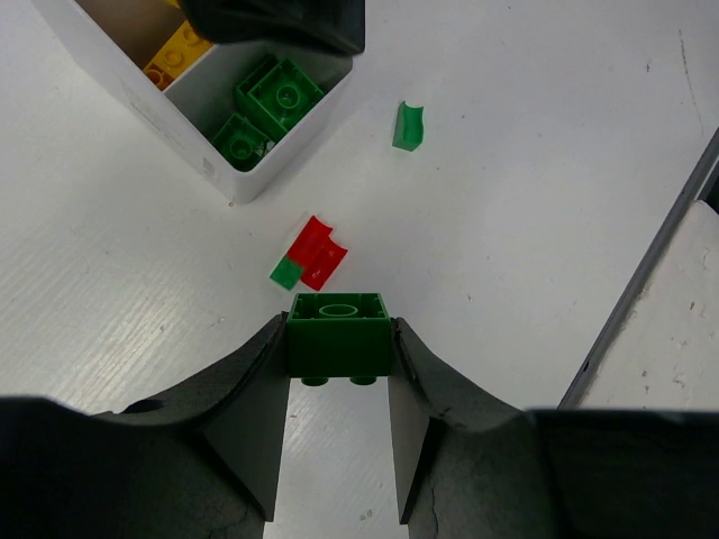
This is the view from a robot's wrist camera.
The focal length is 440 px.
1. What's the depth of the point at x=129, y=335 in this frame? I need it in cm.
around 26.2 centimetres
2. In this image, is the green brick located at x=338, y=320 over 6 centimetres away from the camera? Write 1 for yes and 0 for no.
1
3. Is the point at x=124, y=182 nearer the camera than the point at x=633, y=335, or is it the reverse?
the point at x=124, y=182
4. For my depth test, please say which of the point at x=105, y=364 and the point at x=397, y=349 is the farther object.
the point at x=105, y=364
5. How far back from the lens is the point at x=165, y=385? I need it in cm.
around 26.5 centimetres
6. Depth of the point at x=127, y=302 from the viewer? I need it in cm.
around 26.3 centimetres
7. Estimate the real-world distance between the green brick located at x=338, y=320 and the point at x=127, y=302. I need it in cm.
around 18.6 centimetres
